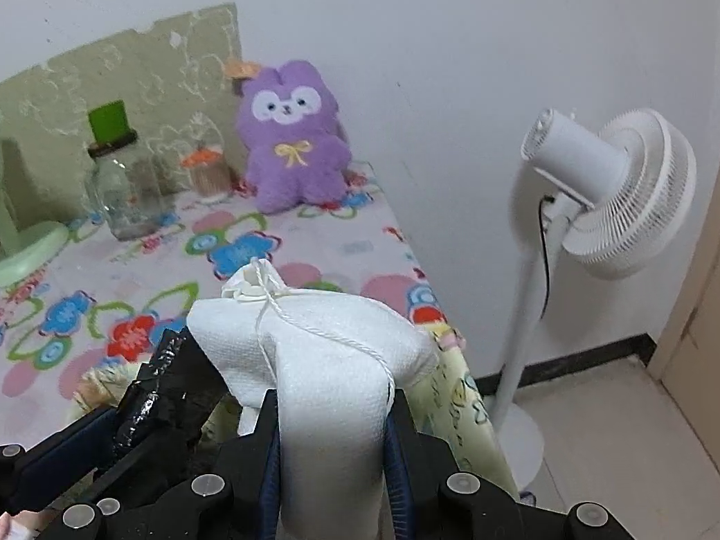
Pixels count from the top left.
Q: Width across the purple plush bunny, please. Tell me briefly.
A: Around 12.2 cm, I'd say.
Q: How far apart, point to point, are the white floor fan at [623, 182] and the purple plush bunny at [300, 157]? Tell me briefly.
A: roughly 45.4 cm
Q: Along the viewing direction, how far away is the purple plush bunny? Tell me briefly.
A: Approximately 50.3 cm.
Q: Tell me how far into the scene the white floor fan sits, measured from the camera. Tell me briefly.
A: Its depth is about 49.3 cm.
